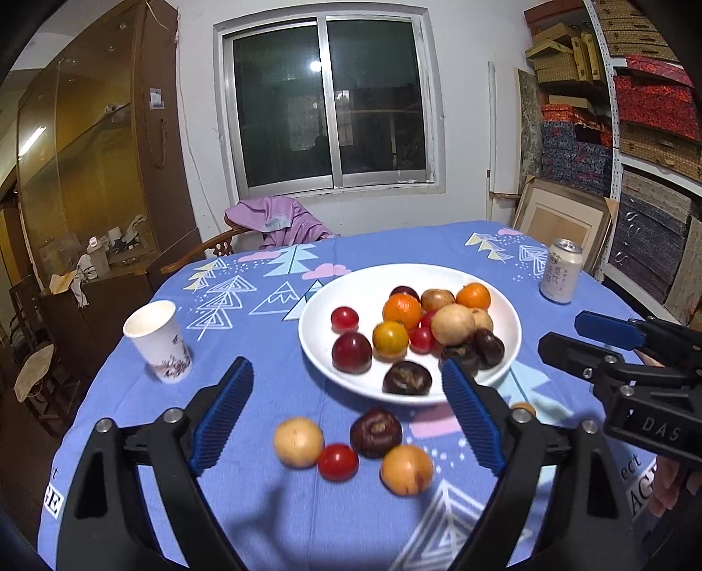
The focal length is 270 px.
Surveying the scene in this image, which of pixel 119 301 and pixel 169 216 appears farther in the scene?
pixel 169 216

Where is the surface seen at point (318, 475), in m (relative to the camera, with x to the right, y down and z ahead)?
(-0.022, 0.147, 0.176)

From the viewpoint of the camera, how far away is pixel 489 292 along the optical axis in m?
0.325

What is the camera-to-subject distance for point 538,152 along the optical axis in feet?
3.866

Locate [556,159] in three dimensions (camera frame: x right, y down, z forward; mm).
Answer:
(1192, -739, 1052)

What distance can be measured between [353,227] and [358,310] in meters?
1.127

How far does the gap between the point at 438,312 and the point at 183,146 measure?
4.831 ft

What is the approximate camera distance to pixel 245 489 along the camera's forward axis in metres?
0.162

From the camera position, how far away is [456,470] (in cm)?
16.6

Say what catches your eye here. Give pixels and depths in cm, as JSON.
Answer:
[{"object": "tan fruit", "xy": [298, 441], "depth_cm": 17.9}, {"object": "white plate", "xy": [316, 338], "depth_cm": 29.6}, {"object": "drink can", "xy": [561, 276], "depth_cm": 30.9}, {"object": "paper cup", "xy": [158, 342], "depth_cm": 23.5}]

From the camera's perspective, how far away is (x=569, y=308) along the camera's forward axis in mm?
315

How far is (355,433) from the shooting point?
19.2 centimetres

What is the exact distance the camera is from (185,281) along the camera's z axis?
0.506m

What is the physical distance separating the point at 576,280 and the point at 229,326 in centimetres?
53.2

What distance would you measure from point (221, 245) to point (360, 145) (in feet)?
2.925

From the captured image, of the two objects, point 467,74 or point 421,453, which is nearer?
point 421,453

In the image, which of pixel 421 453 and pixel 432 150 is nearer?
pixel 421 453

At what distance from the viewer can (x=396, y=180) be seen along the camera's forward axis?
1.419 meters
